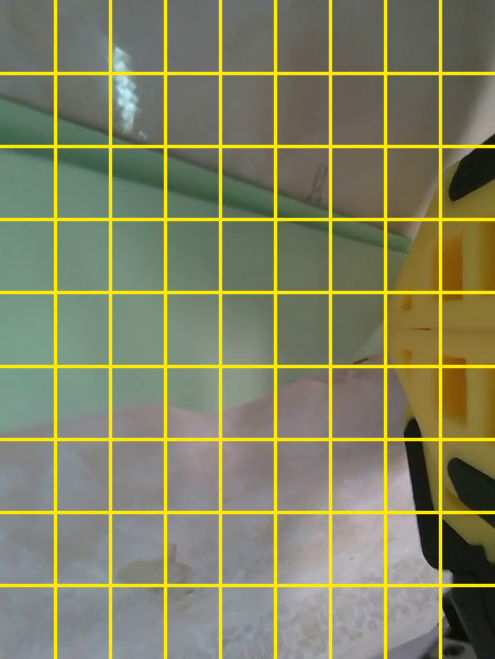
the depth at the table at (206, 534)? 16.0cm
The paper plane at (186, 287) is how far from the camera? 8.6cm
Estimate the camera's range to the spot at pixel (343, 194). 8.4cm
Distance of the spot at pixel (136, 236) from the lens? 7.6cm
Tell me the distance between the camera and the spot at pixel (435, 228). 6.7cm
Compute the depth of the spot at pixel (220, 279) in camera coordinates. 8.7cm
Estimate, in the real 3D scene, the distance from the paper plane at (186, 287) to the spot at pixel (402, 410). 9.9cm
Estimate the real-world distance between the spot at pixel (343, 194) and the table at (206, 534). 13.8cm
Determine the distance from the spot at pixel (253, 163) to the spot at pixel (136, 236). 2.5cm
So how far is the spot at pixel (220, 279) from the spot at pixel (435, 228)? 4.3cm
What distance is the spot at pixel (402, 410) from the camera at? 14.6cm
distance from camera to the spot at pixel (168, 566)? 16.7cm
